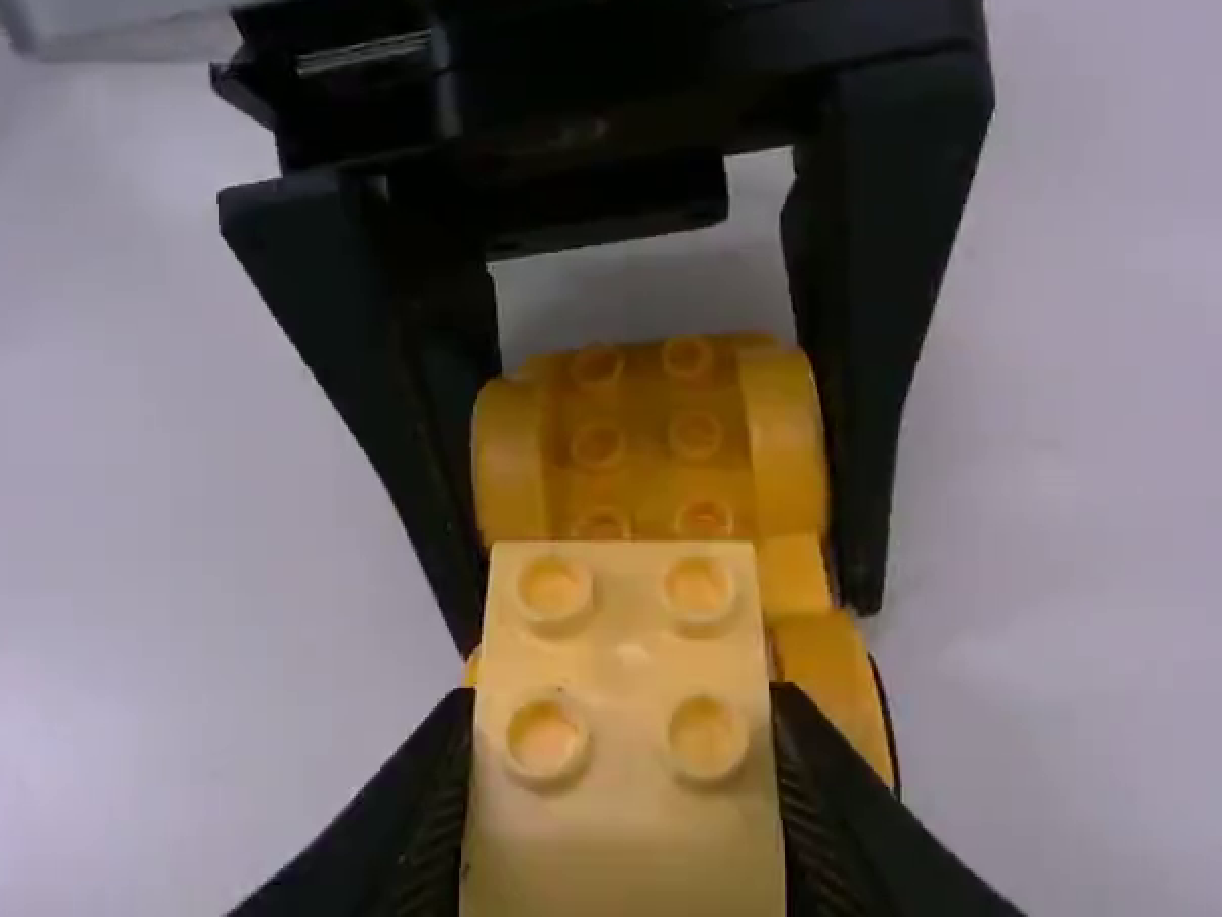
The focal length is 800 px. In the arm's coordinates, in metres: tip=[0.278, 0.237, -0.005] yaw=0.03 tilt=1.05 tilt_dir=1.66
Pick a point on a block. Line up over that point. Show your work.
Block: at (626, 764)
Spot straight below the gripper: (631, 731)
Gap right in the picture ≈ 0.001 m
Gap up in the picture ≈ -0.006 m
Picture right, in the arm's axes = (cos(yaw), sin(yaw)) = (cos(0.03), sin(0.03)) = (1.000, 0.030)
Picture up, in the arm's axes = (-sin(yaw), cos(yaw)) = (-0.030, 1.000)
Move = gap right × picture right + gap up × picture up = 0.001 × (1.000, 0.030) + (-0.006) × (-0.030, 1.000) = (0.001, -0.006) m
Goal = tip + move = (0.278, 0.237) + (0.001, -0.006) = (0.279, 0.231) m
Length of the move = √(0.001² + (-0.006)²) = 0.006 m
Lined up already (within 0.02 m)? 0.006 < 0.02, so yes
